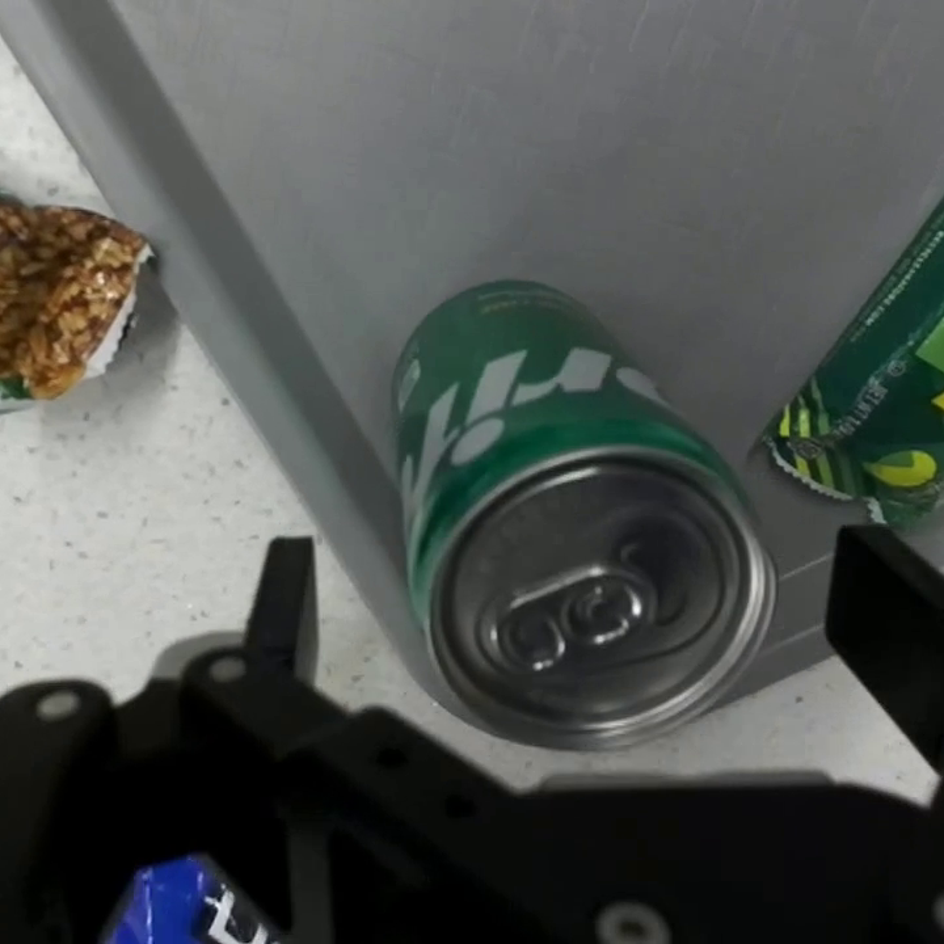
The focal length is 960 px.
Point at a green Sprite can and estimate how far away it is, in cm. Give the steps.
Pixel: (591, 572)
Endpoints: (408, 577), (712, 449)
Span in the image = sqrt((712 - 408)^2 + (577 - 449)^2) = 330 px
Physical span: about 5.0 cm
Depth = focal length * physical span / span in the image = 960 * 5.0 / 330 = 14.5 cm
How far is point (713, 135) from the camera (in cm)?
22.2
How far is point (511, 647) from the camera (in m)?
0.148
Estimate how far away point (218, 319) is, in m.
0.215
